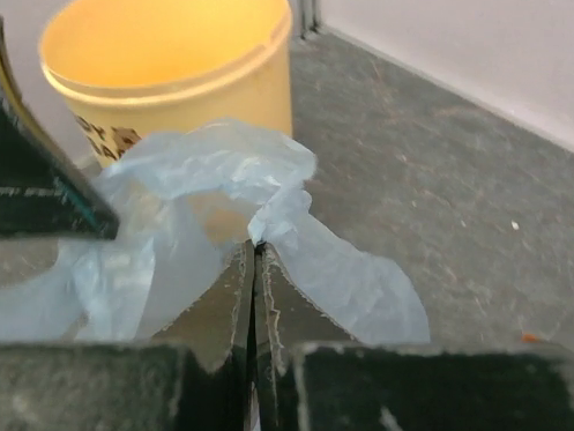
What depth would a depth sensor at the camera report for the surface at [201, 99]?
~39.6 cm
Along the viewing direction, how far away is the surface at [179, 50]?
~57.3 cm
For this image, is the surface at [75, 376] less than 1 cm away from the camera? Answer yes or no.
no
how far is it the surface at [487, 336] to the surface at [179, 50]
~45.1 cm
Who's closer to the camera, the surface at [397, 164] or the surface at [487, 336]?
the surface at [487, 336]
